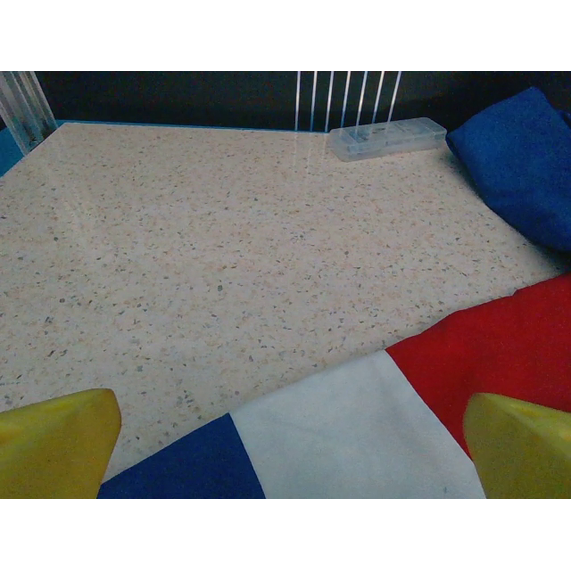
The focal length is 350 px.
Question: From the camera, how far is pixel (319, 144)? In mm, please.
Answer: 379

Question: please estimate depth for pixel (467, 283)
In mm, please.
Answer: 238

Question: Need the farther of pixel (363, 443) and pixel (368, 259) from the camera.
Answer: pixel (368, 259)

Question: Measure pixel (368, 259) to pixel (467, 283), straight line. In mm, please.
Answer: 69

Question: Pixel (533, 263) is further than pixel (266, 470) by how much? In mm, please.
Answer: 115

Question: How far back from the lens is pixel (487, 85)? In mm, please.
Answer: 394

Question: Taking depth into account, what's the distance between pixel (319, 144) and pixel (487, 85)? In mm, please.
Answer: 209

